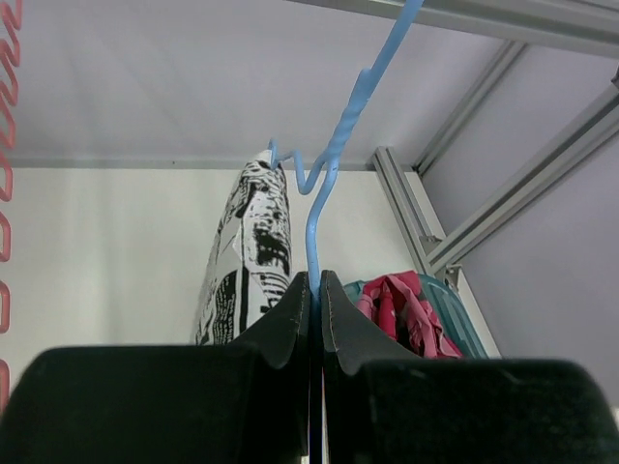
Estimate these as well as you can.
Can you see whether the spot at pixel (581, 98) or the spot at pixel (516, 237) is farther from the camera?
spot at pixel (516, 237)
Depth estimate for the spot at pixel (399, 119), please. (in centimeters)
78.4
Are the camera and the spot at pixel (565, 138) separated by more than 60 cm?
no
